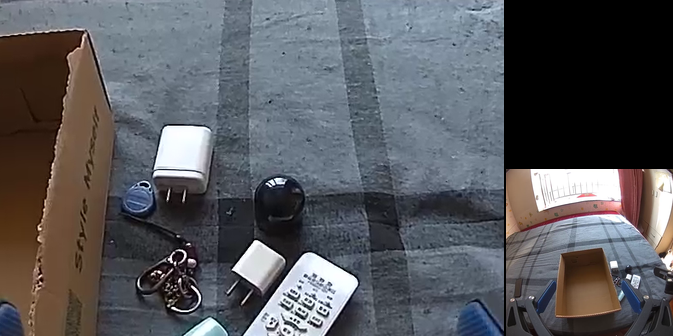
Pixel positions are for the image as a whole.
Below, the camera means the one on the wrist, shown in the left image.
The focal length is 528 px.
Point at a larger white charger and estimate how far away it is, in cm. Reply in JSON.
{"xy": [181, 155], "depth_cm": 41.5}
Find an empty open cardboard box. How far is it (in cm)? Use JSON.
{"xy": [79, 266], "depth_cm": 32.0}
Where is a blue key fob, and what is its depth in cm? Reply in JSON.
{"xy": [138, 199], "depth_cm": 41.3}
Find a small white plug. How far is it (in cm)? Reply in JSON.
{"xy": [258, 266], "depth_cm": 36.5}
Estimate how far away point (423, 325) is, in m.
0.352
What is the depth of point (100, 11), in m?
0.533
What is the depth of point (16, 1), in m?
0.547
